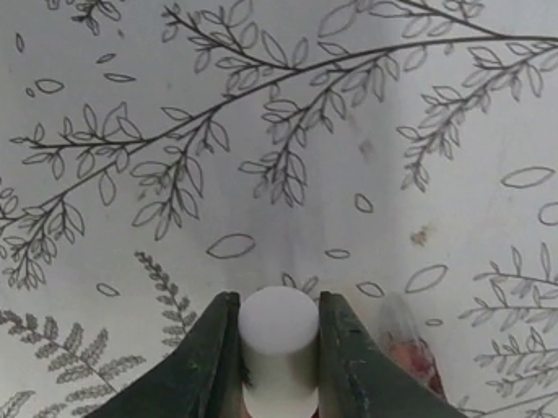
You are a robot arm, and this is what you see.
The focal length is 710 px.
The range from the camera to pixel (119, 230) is 15 centimetres.
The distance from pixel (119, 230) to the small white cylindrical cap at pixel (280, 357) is 5 centimetres.
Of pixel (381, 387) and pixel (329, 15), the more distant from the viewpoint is pixel (329, 15).
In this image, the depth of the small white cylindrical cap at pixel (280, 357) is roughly 13 centimetres.
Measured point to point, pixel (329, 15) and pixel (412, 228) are 5 centimetres apart.
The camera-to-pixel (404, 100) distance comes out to 15 centimetres.
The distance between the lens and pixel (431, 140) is 15 centimetres.
